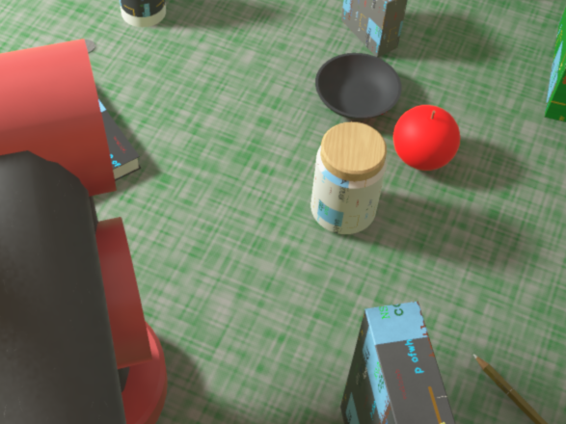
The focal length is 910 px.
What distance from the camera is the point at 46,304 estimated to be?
53.8 centimetres

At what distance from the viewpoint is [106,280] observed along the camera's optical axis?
60.6cm

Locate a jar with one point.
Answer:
[348,177]

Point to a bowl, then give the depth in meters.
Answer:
(358, 86), 0.974 meters

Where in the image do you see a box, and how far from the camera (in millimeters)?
(375, 12), 962 millimeters

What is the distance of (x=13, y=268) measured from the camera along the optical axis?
54.3 centimetres

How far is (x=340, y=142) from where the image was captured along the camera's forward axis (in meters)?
0.806

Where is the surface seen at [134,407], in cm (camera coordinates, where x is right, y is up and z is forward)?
(-11.9, -15.7, 72.9)

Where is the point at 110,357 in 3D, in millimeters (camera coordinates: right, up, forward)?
(-107, -90, 560)

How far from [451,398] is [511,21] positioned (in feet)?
1.551

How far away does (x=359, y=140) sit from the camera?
808 millimetres

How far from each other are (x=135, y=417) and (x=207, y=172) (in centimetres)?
27.7

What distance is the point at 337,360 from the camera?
0.798m

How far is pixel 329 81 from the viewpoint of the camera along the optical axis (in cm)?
96.9

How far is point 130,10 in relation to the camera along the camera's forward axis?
3.269ft

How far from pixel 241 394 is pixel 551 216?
354mm

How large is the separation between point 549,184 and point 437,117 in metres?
0.138
